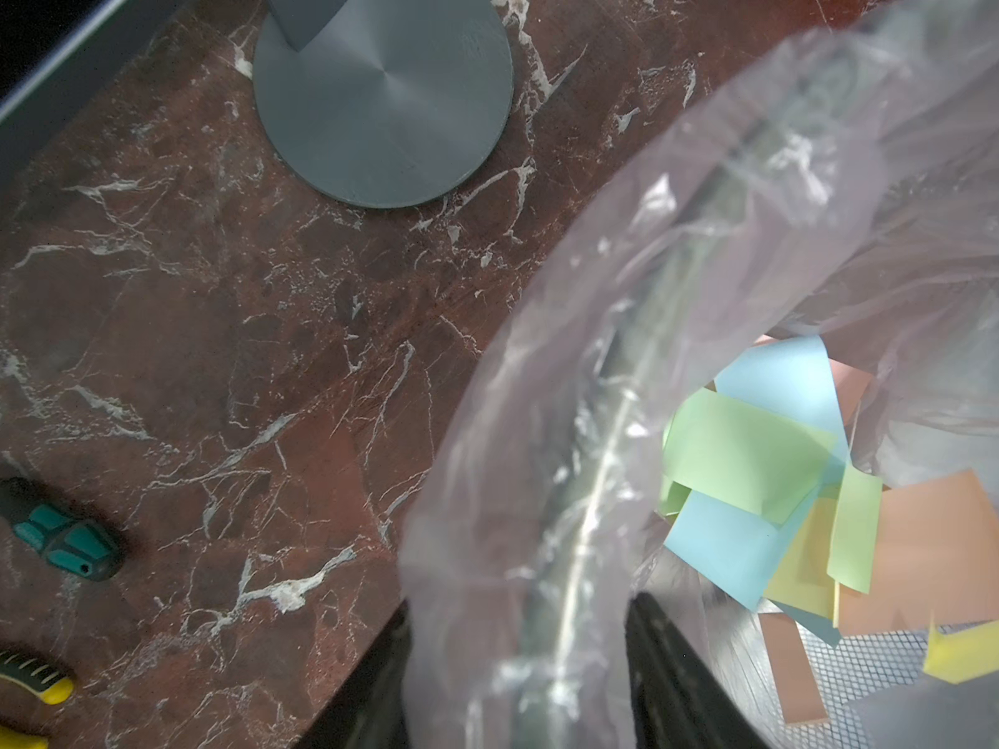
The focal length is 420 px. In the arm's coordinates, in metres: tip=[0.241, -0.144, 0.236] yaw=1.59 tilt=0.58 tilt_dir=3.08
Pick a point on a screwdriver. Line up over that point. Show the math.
Screwdriver: at (52, 532)
Spot straight below the gripper: (512, 476)
Gap right in the image: about -0.309 m
Gap up in the image: about -0.027 m
Image right, in the arm's axes = (cos(yaw), sin(yaw)) = (cos(1.59), sin(1.59)) = (-0.019, 1.000)
Image up, in the arm's axes = (-sin(yaw), cos(yaw)) = (-1.000, -0.019)
Move = gap right * image right + gap up * image up = -0.309 * (-0.019, 1.000) + (-0.027) * (-1.000, -0.019) = (0.033, -0.308) m
Goal = tip + move = (0.241, -0.144) + (0.033, -0.308) = (0.274, -0.452) m
Distance to move = sqrt(0.033^2 + (-0.308)^2) = 0.310 m
Lined up before the move (within 0.02 m)? 0.310 >= 0.02, so no
